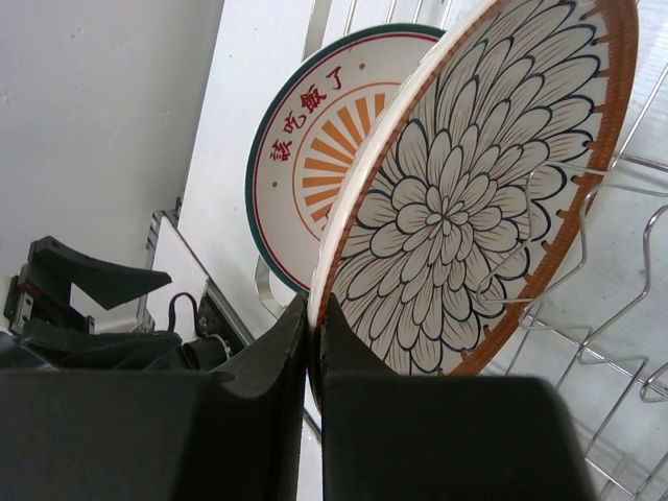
Question: I want the one farther from the camera, the spot at pixel (321, 216) or the spot at pixel (346, 51).
Answer: the spot at pixel (321, 216)

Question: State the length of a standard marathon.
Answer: A standard marathon is about 42.2 kilometres long.

Question: What's nearer the camera in this picture, the spot at pixel (21, 92) or the petal-patterned round plate seen at (449, 219)?
Answer: the petal-patterned round plate seen at (449, 219)

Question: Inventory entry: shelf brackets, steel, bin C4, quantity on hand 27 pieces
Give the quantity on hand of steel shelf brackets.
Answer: 27 pieces

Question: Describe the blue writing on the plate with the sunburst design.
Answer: The writing on that plate is red, not blue.

Question: What distance separates the spot at pixel (289, 136) from the camera? A rough figure will do.
Answer: about 216 millimeters

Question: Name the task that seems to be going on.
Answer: Handling plates at a dish rack

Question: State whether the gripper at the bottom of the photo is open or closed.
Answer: Closed on a plate

Question: Is the camera more than 170 millimeters away from the orange sunburst round plate seen at (313, 136)?
Answer: yes

